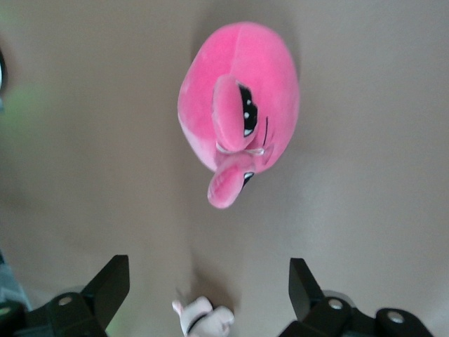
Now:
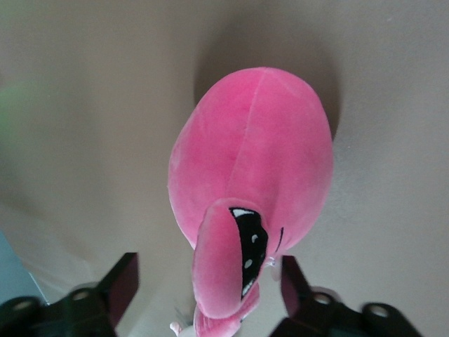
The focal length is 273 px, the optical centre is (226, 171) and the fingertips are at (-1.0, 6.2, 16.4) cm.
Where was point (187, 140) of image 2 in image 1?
[194, 68]
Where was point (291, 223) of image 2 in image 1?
[272, 115]
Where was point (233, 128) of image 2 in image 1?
[227, 52]
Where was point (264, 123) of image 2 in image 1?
[247, 47]
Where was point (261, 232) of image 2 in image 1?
[252, 102]
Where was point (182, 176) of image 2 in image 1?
[193, 92]
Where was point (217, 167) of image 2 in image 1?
[219, 74]
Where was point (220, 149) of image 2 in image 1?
[220, 64]
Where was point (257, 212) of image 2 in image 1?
[250, 92]
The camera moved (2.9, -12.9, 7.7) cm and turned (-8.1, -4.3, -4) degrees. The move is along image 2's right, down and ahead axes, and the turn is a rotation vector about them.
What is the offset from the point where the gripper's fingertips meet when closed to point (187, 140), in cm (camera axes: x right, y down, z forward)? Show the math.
Match in image 1: (194, 68)
Lens distortion: small
With the camera's turn undone = (194, 68) rotated by (8.1, 4.3, 4) degrees = (222, 20)
Parallax in y = 20 − 140 = -120 px
Pixels from centre = 20 − 171 = -151 px
Depth = (focal length × move down − pixels from centre × move ahead) / parallax = (273 × (-12.9) − (-151) × 7.7) / (-120) = (-3521.7 − (-1162.7)) / (-120) = -2359 / (-120) = 19.7 cm
Right of the camera = (x − centre x) × depth / focal length = (187 − 226) × 19.7 / 273 = -2.8 cm
Down from the camera = (y − centre y) × depth / focal length = (140 − 171) × 19.7 / 273 = -2.2 cm
From the fingertips = (right, down, depth) − fingertips = (-2.8, -2.2, 19.7) − (-1.0, 6.2, 16.4) = (-1.8, -8.4, 3.3) cm
Between the fingers? no
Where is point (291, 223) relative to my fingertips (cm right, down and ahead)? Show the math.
Match in image 1: (272, 115)
Lens distortion: small
With the camera's turn undone = (272, 115) rotated by (8.1, 4.3, 4) degrees = (301, 76)
Parallax in y = 76 − 223 = -147 px
Pixels from centre = 76 − 171 = -95 px
Depth = (focal length × move down − pixels from centre × move ahead) / parallax = (273 × (-12.9) − (-95) × 7.7) / (-147) = (-3521.7 − (-731.5)) / (-147) = -2790.2 / (-147) = 19.0 cm
Right of the camera = (x − centre x) × depth / focal length = (291 − 226) × 19.0 / 273 = 4.5 cm
Down from the camera = (y − centre y) × depth / focal length = (223 − 171) × 19.0 / 273 = 3.6 cm
From the fingertips = (right, down, depth) − fingertips = (4.5, 3.6, 19.0) − (-1.0, 6.2, 16.4) = (5.5, -2.6, 2.6) cm
Between the fingers? no
